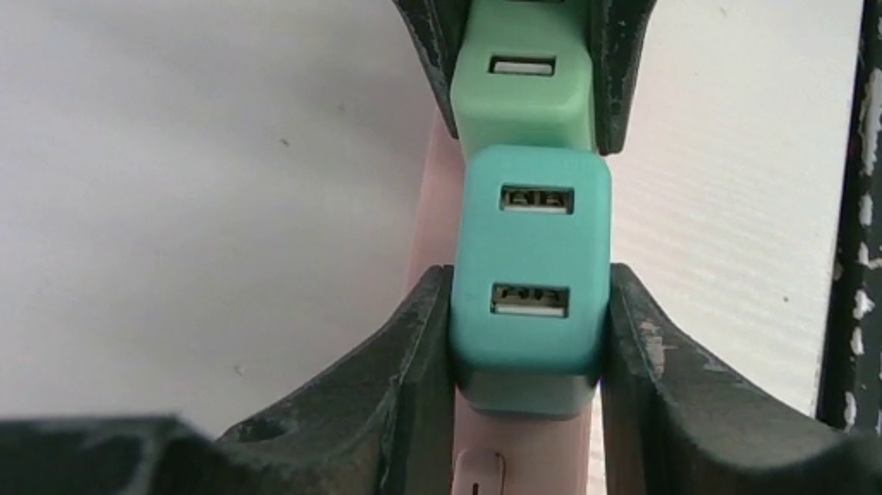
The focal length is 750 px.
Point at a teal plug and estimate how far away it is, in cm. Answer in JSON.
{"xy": [533, 262], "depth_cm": 12.1}
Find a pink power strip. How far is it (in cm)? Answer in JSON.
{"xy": [518, 485], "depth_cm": 14.6}
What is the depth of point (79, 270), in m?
0.201
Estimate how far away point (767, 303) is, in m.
0.221
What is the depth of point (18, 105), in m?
0.223
